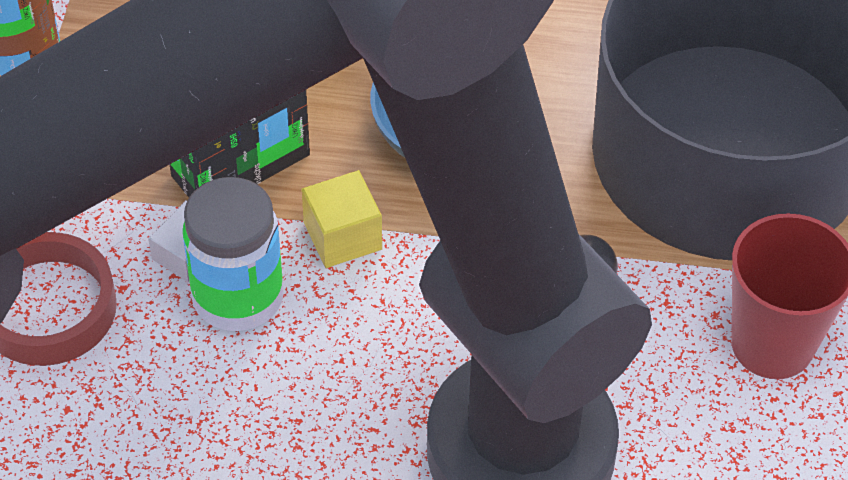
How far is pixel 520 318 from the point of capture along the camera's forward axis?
1096 millimetres

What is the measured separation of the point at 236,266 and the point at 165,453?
128 mm

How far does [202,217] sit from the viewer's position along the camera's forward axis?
4.211 ft

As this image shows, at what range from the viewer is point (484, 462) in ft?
4.114

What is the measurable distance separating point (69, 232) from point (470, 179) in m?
0.514

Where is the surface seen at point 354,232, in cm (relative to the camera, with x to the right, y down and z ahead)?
(-4.6, -0.5, 136.0)

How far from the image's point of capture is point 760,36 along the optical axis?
1.481 m

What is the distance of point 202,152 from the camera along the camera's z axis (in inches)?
53.36

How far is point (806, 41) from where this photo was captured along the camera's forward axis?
57.57 inches

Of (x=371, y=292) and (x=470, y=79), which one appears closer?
(x=470, y=79)

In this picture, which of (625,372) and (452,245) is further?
(625,372)

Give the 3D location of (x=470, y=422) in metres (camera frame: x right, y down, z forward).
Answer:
(0.029, 0.112, 1.249)

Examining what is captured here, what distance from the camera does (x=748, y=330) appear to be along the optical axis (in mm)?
1294

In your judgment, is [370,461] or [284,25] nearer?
[284,25]

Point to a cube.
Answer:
(342, 219)

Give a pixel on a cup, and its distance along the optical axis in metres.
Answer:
[788,280], 1.336 metres

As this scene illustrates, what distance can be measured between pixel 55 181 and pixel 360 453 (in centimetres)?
46.7

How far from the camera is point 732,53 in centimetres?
149.2

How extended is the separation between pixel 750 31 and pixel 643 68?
8.2 cm
